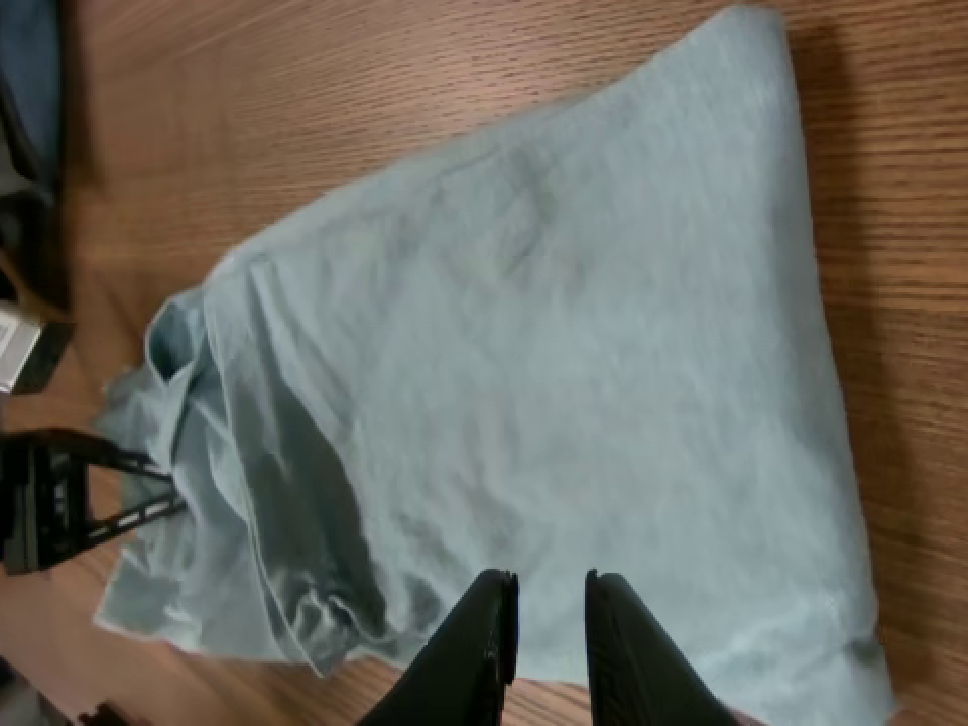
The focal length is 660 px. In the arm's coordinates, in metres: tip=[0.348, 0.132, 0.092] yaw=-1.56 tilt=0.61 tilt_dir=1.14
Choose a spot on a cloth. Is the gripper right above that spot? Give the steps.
Cloth: pixel (491, 374)
Spot straight below the gripper: (743, 439)
Error right in the image ≈ -0.087 m
Error up in the image ≈ 0.007 m
Image right, in the arm's axes = (cos(yaw), sin(yaw)) = (cos(-1.56), sin(-1.56)) = (0.011, -1.000)
Image up, in the arm's axes = (-sin(yaw), cos(yaw)) = (1.000, 0.011)
Move = error right · image right + error up · image up = -0.087 · (0.011, -1.000) + 0.007 · (1.000, 0.011) = (0.006, 0.087) m
Target = tip + move = (0.348, 0.132) + (0.006, 0.087) = (0.354, 0.219) m
Distance to move = √(0.006² + 0.087²) = 0.087 m
Lined up (within 0.02 m)? 0.087 ≥ 0.02, so no
